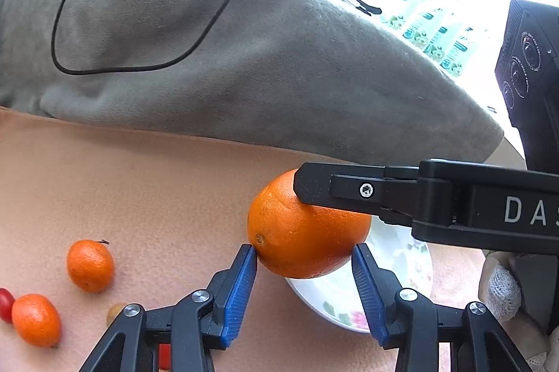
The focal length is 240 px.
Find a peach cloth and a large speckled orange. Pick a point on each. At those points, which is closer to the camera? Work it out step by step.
Peach cloth: pixel (168, 199), depth ≈ 18.5 cm
Large speckled orange: pixel (299, 240), depth ≈ 10.9 cm
Depths: 10.9 < 18.5
Closer: large speckled orange
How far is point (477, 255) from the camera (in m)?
0.337
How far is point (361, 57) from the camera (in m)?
0.205
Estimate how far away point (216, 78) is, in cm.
18.1
